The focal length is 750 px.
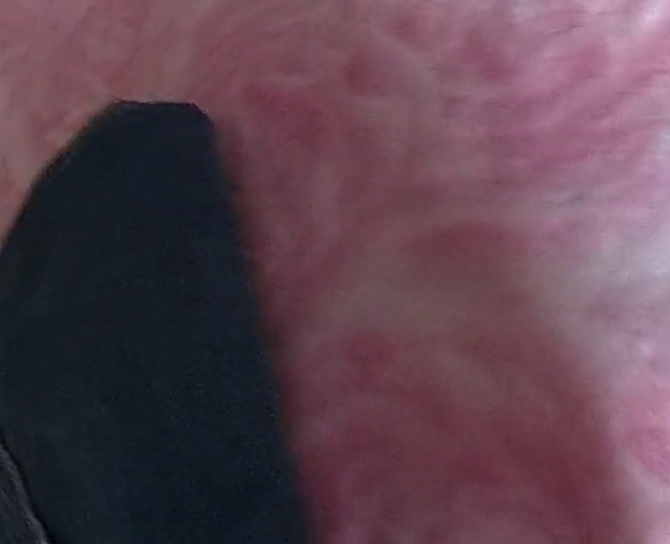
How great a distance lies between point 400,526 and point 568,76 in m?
0.119

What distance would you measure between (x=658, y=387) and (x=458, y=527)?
0.179 feet

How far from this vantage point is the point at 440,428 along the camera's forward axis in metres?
0.173

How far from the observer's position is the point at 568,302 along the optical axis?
166 millimetres

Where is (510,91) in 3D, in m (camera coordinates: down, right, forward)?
(-0.048, 0.047, 0.191)

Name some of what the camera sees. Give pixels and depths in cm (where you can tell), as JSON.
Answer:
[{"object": "jeans", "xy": [140, 367]}, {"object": "blanket", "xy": [583, 165], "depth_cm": 17.3}]

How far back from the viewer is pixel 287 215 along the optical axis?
223 millimetres

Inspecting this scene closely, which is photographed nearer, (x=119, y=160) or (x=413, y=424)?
(x=413, y=424)

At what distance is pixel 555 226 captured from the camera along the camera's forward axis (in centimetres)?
17.3

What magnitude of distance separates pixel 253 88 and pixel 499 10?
0.090 metres

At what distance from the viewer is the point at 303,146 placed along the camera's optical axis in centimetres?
22.9

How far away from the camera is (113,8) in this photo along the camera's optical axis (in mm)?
331

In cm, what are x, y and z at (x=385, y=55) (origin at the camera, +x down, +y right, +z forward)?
(-6.5, 1.7, 22.1)

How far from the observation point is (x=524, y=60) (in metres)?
0.192

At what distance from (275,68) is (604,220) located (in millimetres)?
127

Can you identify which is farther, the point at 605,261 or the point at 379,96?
the point at 379,96

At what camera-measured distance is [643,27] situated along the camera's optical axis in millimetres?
174

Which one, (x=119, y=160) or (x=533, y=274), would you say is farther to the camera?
(x=119, y=160)
